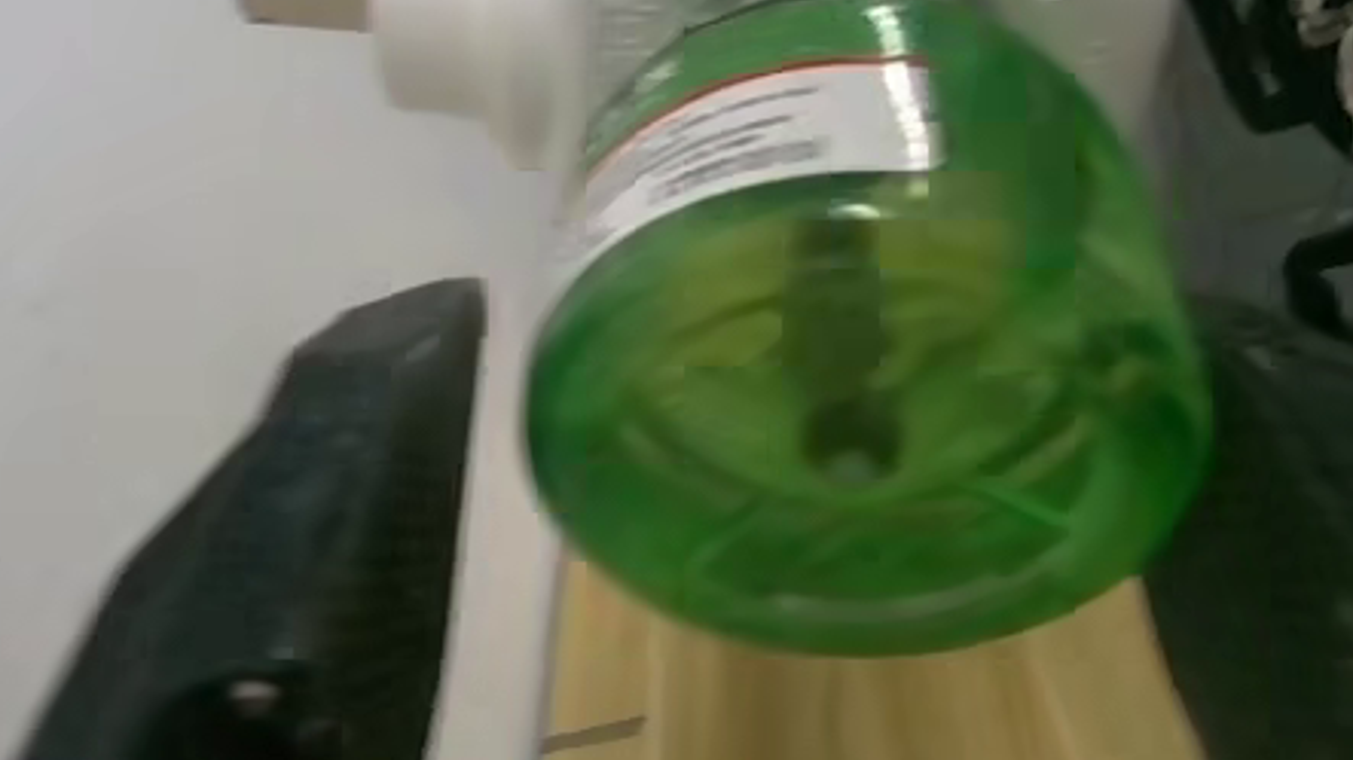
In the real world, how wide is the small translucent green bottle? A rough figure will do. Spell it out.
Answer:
Forty-five millimetres
